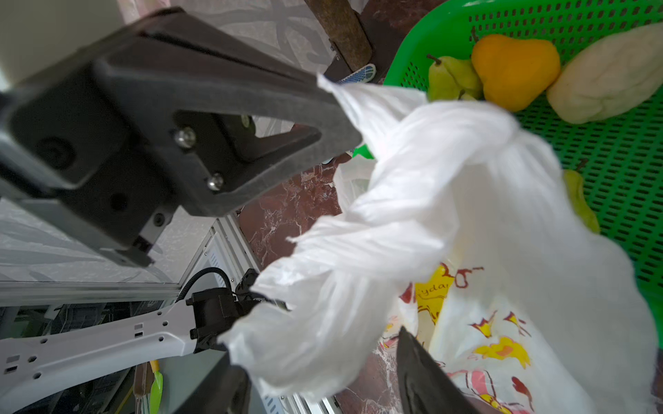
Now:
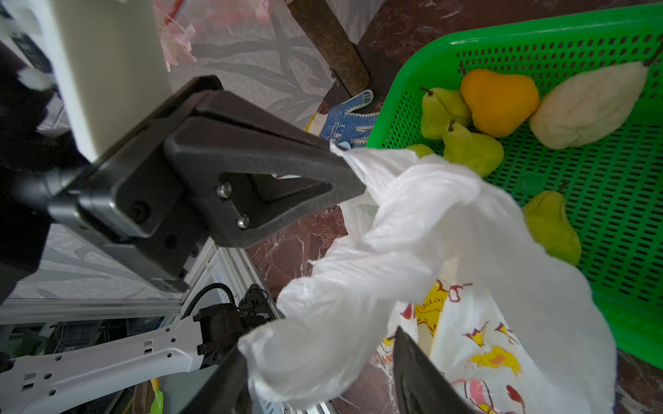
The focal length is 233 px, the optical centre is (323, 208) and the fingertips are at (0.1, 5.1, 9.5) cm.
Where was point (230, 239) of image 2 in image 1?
[200, 204]
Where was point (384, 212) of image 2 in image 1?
[381, 170]
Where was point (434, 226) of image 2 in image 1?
[448, 184]
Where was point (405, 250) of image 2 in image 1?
[408, 218]
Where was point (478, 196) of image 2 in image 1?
[508, 140]
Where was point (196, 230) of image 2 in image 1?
[156, 192]
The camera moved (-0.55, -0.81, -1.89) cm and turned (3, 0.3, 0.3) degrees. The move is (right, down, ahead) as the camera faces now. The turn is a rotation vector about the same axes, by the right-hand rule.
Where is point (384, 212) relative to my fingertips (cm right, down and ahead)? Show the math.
Match in image 1: (381, 170)
Lens distortion: small
Corrected for the turn = (381, 170) rotated by (-3, -0.3, -0.3) degrees = (379, 182)
Shift in y = 182 − 212 = -30 px
Pixels from centre = 182 − 208 = -26 px
Depth = (focal length × move down − pixels from centre × move ahead) / shift = (233 × (-0.81) − (-26) × (-1.89)) / (-30) = (-188.73 − 49.14) / (-30) = -237.87 / (-30) = 7.9 cm
Right of the camera = (x − centre x) × depth / focal length = (384 − 323) × 7.9 / 233 = 2.1 cm
Down from the camera = (y − centre y) × depth / focal length = (212 − 208) × 7.9 / 233 = 0.1 cm
Offset = (right, down, depth) − fingertips = (2.1, 0.1, 7.9) − (0.1, 5.1, 9.5) = (2.0, -5.0, -1.6) cm
Between the fingers? no
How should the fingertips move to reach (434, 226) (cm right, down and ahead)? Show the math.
Match in image 1: (448, 184)
Lens distortion: small
Corrected for the turn = (448, 184) rotated by (-3, -0.3, -0.3) degrees = (446, 196)
Shift in y = 196 − 226 = -30 px
Pixels from centre = 196 − 208 = -12 px
Depth = (focal length × move down − pixels from centre × move ahead) / shift = (233 × (-0.81) − (-12) × (-1.89)) / (-30) = (-188.73 − 22.68) / (-30) = -211.41 / (-30) = 7.0 cm
Right of the camera = (x − centre x) × depth / focal length = (434 − 323) × 7.0 / 233 = 3.3 cm
Down from the camera = (y − centre y) × depth / focal length = (226 − 208) × 7.0 / 233 = 0.5 cm
Offset = (right, down, depth) − fingertips = (3.3, 0.5, 7.0) − (0.1, 5.1, 9.5) = (3.2, -4.6, -2.5) cm
Between the fingers? no
